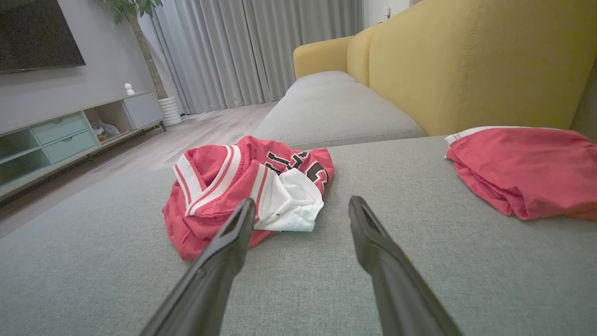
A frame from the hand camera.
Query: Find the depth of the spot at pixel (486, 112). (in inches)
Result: 20.9 inches
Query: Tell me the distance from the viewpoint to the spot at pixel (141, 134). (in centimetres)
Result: 299.0 centimetres
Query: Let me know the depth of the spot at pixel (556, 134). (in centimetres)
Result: 27.8 centimetres
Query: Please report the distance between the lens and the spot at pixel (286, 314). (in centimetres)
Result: 18.7 centimetres
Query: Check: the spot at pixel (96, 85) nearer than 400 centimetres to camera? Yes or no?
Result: yes
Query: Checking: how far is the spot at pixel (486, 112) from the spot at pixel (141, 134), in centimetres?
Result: 355.2 centimetres
